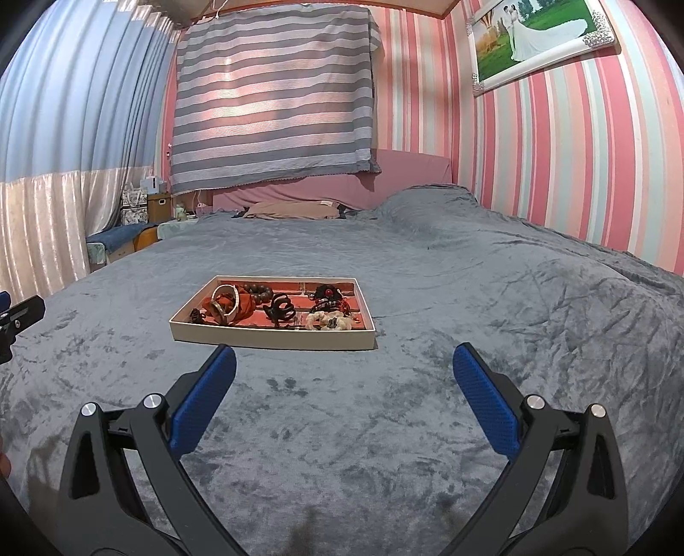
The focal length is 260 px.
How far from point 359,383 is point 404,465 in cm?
13.1

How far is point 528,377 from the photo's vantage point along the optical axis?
29.4 cm

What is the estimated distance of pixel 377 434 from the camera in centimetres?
24.4

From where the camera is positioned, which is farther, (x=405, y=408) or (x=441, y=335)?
(x=441, y=335)

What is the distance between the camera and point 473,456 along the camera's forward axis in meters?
0.197

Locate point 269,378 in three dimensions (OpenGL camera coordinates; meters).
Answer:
(-0.094, -0.137, -0.315)

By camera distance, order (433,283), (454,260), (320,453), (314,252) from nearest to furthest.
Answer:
(320,453) < (433,283) < (454,260) < (314,252)

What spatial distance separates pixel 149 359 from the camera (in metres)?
0.308

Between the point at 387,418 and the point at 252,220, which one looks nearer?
the point at 387,418

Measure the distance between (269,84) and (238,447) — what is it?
7.550ft

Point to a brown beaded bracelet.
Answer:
(259, 293)

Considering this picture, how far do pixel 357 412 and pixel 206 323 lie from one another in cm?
30.9

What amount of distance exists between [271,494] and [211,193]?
2258 millimetres

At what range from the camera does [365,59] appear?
5.342ft

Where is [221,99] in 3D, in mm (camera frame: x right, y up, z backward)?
(-1005, 1441, -1689)

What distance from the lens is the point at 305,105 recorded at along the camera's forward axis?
5.810 ft

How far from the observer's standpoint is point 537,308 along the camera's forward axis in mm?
407

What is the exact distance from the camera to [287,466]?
19.8 cm
